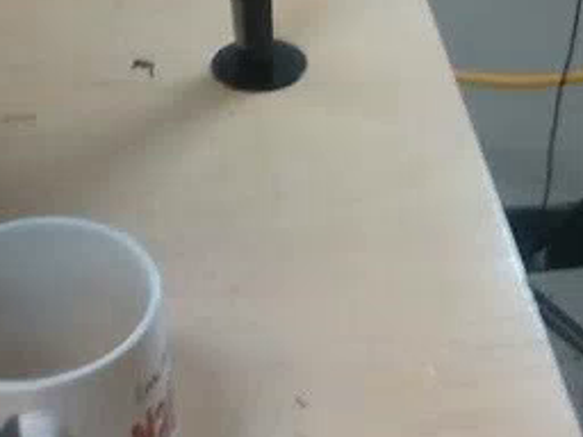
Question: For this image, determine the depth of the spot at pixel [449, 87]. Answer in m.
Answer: 0.708

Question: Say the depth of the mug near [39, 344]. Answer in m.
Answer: 0.503

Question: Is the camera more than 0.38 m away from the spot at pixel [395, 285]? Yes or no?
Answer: Yes

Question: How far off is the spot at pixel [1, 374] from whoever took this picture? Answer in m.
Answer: 0.499

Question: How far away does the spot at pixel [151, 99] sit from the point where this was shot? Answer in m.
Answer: 0.703

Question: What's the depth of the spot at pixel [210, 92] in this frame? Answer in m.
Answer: 0.708

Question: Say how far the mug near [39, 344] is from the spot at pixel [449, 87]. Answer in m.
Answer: 0.290

